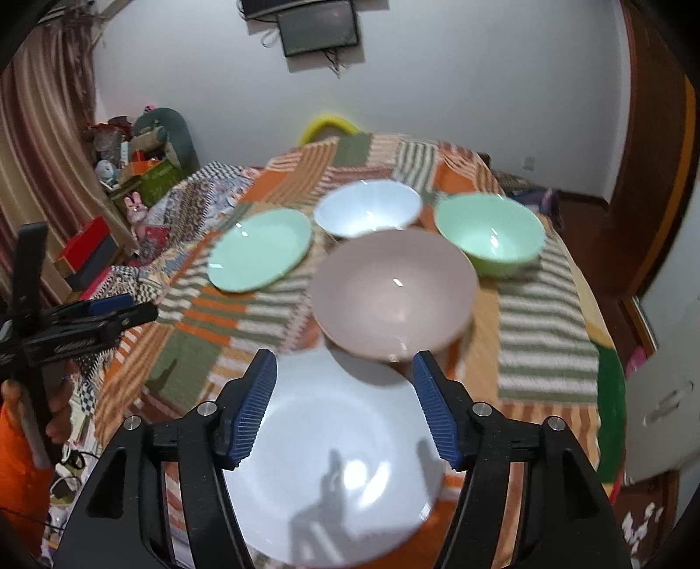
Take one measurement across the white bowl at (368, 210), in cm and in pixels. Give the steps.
Actual size ≈ 13.1 cm
Opposite edges: (313, 217), (421, 197)
Size in the image = √((421 - 313)² + (217 - 197)²) = 110 px
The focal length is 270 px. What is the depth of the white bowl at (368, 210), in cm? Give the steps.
Distance from the camera = focal length × actual size / size in the image = 270 × 13.1 / 110 = 32.2 cm
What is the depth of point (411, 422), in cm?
17.4
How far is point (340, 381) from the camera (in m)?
0.210
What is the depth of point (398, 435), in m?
0.171
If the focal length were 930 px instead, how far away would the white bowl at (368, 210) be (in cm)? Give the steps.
Distance from the camera = focal length × actual size / size in the image = 930 × 13.1 / 110 = 110.8 cm
